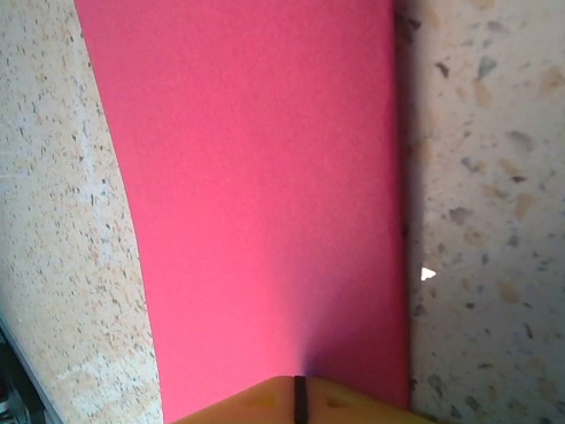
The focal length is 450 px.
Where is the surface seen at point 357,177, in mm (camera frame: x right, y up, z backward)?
(12, 5, -71)

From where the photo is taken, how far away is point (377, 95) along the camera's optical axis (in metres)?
0.065

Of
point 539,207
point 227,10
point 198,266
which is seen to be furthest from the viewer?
point 198,266

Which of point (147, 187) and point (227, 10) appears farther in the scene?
point (147, 187)

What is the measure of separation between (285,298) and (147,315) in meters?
0.073

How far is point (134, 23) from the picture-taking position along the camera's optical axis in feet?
0.366

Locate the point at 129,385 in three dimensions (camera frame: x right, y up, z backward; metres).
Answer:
(-0.060, -0.068, -0.175)

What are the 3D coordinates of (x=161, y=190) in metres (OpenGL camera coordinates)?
(-0.032, 0.006, -0.119)

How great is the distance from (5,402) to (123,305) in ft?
1.069

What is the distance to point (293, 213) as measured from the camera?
0.083 m

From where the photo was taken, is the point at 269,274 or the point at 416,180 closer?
the point at 416,180

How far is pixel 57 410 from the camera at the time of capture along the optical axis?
0.291 m

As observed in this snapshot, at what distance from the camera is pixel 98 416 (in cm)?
22.0

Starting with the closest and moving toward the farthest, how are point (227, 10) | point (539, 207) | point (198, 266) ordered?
point (539, 207)
point (227, 10)
point (198, 266)

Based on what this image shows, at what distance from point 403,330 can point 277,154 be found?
0.038m

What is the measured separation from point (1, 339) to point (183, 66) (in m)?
0.374

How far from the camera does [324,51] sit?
7.1 centimetres

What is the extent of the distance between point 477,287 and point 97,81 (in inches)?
4.66

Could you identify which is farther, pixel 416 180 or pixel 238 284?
pixel 238 284

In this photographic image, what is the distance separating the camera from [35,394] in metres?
0.329

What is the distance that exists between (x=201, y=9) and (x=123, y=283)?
98 mm

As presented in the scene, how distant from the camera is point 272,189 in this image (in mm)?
86

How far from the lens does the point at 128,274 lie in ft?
0.493
